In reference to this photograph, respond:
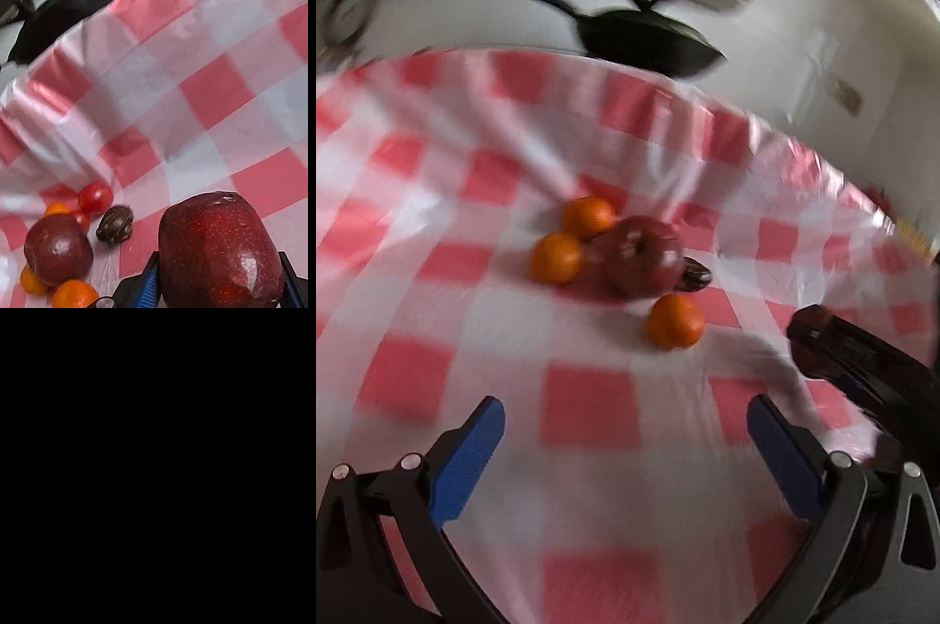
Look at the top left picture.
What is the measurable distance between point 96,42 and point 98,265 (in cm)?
19.8

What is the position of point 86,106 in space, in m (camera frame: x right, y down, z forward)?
(-0.068, -0.048, 0.237)

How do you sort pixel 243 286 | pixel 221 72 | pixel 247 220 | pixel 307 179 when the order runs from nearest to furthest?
pixel 243 286
pixel 247 220
pixel 307 179
pixel 221 72

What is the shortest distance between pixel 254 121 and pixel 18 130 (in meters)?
0.239

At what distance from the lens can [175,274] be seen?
81 mm

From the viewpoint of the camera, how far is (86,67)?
0.692ft

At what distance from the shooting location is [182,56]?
0.681ft

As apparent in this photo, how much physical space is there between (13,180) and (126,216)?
179 mm

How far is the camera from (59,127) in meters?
0.237

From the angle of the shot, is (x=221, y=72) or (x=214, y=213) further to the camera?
(x=221, y=72)

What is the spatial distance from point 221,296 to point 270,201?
105mm

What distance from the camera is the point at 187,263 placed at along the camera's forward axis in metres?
0.079

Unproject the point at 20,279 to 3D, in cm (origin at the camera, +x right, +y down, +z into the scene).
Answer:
(-15.7, 12.3, 21.6)

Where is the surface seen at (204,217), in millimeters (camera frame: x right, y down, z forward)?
(19, 24, 89)

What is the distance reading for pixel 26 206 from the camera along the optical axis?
0.984ft

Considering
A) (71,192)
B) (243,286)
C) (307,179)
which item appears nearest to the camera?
(243,286)

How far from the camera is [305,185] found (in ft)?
0.470

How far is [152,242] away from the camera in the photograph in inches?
7.45

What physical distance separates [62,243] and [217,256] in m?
0.147

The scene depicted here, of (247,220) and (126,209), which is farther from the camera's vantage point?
(126,209)

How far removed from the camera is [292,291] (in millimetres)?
66

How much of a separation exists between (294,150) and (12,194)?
0.334m
